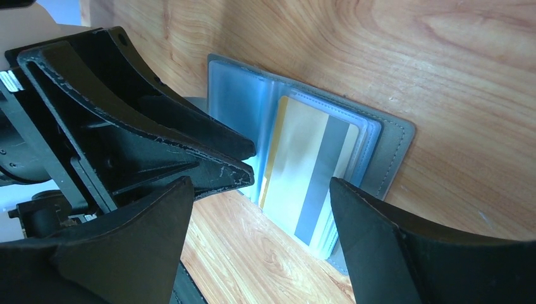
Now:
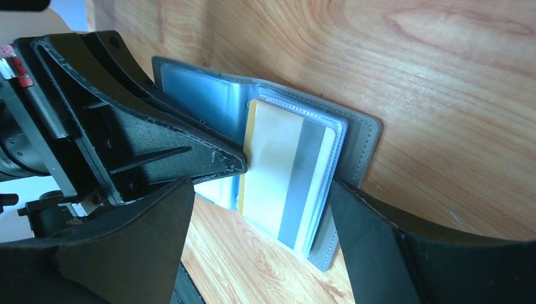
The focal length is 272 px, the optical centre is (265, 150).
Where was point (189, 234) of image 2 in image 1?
[191, 234]
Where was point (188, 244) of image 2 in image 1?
[190, 244]
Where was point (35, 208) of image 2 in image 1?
[27, 209]
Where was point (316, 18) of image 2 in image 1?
[342, 19]
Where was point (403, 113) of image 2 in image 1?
[432, 115]
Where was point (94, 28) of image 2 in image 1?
[89, 23]
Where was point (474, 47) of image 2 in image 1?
[511, 51]
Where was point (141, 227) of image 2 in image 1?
on the gripper
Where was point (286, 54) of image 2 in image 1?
[306, 54]
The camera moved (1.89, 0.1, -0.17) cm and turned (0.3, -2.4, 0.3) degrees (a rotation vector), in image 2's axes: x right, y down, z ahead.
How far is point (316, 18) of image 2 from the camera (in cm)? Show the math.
Same point in image 1: (342, 19)
Lens distortion: small
With the camera's turn undone = (342, 19) rotated by (-0.3, 2.4, -0.3) degrees = (354, 19)
Disparity in x = 354 - 316 = 38 px
Pixels from centre = 354 - 265 = 89 px
Depth = (focal length * move right - pixels from centre * move ahead) / disparity = (272 * 1.89 - 89 * (-0.17)) / 38 = (514.08 - (-15.13)) / 38 = 529.21 / 38 = 13.9 cm
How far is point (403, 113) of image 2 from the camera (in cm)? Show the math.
Same point in image 1: (432, 115)
Lens distortion: small
With the camera's turn undone = (432, 115) rotated by (-0.3, 2.4, -0.3) degrees = (448, 115)
Disparity in x = 448 - 403 = 45 px
Pixels from centre = 448 - 265 = 183 px
Depth = (focal length * move right - pixels from centre * move ahead) / disparity = (272 * 1.89 - 183 * (-0.17)) / 45 = (514.08 - (-31.11)) / 45 = 545.19 / 45 = 12.1 cm
